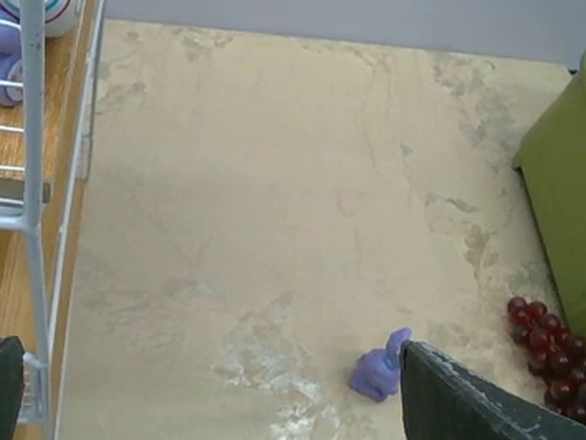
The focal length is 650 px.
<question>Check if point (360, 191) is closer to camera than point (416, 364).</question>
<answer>Nope</answer>
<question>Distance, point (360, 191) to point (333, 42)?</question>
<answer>23.9cm</answer>
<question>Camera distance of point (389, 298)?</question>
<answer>67.8cm</answer>
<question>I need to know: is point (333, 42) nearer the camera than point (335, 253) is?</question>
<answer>Nope</answer>
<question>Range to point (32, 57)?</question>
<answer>10.7cm</answer>
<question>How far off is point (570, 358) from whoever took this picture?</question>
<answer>65.2cm</answer>
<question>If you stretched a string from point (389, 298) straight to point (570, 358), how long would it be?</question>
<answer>18.4cm</answer>
